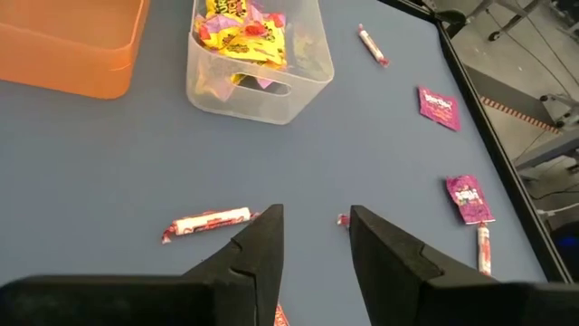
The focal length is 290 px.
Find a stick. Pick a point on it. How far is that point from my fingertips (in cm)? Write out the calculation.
Where the fingertips would meet: at (319, 214), depth ≈ 10.9 cm
Stick: at (206, 222), depth ≈ 24.4 cm
Forward = object depth - fingertip depth = 24.4 - 10.9 = 13.5 cm
Right of the fingertips ≈ -8.1 cm
Down from the fingertips ≈ 3.0 cm
Straight-line distance = √(forward² + right² + down²) = √(13.5² + (-8.1)² + 3.0²) = 16.0 cm
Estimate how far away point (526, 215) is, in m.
0.446
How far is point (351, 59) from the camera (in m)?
0.474
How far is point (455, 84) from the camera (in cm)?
58.5
